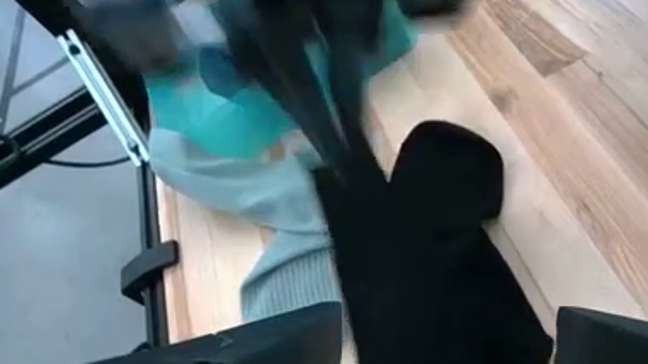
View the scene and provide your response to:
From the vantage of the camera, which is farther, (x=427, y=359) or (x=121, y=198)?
(x=121, y=198)

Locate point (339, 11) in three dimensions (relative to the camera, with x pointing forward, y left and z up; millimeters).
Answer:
(254, -8, 76)

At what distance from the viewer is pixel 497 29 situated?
0.492 metres

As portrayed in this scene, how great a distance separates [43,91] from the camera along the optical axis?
3067mm

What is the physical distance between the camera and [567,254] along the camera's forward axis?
33.7 centimetres

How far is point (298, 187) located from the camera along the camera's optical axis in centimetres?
47.5

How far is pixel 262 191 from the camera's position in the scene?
19.00 inches

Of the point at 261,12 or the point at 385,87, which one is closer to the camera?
the point at 261,12

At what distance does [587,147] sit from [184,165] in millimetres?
333

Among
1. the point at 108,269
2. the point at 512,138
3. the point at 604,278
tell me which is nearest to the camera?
the point at 604,278

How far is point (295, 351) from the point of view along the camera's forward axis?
80 mm

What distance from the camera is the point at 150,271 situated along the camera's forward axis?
1.679ft

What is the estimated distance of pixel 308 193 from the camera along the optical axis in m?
0.471

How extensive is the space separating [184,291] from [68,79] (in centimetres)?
284.8

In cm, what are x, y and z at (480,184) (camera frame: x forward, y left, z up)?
(38.7, -11.3, -0.2)

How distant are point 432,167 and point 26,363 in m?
2.003

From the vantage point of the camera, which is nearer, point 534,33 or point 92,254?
point 534,33

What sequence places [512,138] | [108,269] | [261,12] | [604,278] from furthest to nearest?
[108,269]
[512,138]
[604,278]
[261,12]

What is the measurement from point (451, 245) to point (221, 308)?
201 millimetres

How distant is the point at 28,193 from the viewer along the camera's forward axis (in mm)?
2638

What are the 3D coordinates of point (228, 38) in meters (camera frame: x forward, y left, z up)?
(0.262, 0.042, 0.064)

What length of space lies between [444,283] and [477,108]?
174mm

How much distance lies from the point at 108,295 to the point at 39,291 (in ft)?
1.225
